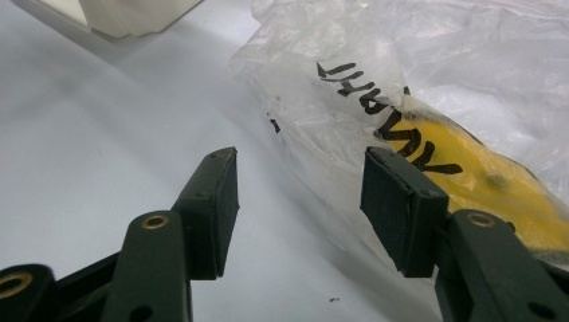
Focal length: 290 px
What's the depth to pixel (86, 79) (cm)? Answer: 26.2 cm.
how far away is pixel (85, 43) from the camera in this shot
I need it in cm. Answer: 29.5 cm.
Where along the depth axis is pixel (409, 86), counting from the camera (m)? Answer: 0.190 m.
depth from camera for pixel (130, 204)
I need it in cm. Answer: 18.4 cm.
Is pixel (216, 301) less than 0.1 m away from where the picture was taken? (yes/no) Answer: No.
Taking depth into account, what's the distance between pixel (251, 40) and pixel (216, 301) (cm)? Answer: 15.5 cm.
